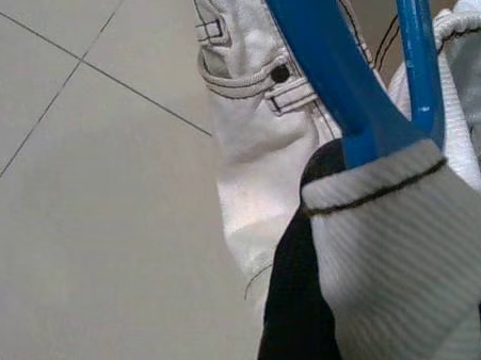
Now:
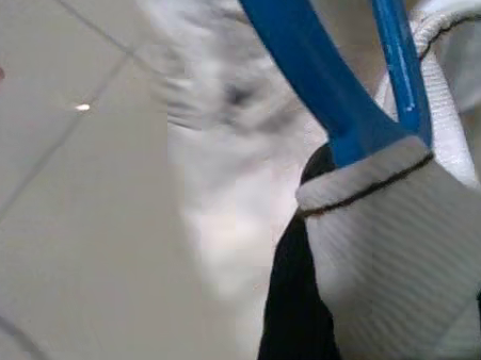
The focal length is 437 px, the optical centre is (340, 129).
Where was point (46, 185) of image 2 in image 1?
[31, 190]
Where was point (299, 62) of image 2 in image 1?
on the gripper
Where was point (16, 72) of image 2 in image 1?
out of view
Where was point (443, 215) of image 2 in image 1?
on the gripper
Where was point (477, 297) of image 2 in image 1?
on the gripper
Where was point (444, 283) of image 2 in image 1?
on the gripper
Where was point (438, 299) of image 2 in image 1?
on the gripper
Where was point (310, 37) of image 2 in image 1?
on the gripper
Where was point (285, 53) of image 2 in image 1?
on the gripper
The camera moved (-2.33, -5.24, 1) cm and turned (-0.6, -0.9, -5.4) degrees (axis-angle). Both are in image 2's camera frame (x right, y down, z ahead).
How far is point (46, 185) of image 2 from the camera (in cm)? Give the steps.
Same point in image 1: (31, 190)
Lens distortion: small
Corrected for the turn = (31, 190) rotated by (0.6, 0.9, 5.4) degrees = (37, 156)
Parallax in y = 156 − 185 = -29 px
Pixels from centre = 156 − 129 = 27 px
Depth = (focal length × move down − pixels from centre × move ahead) ÷ parallax = (437 × (-5.24) − 27 × 1) ÷ (-29) = (-2289.88 − 27) ÷ (-29) = -2316.88 ÷ (-29) = 79.9 cm
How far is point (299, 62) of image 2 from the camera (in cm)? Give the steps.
Same point in image 1: it moves with the camera, so can't triangulate
Depth by eye ≈ 6.3 cm
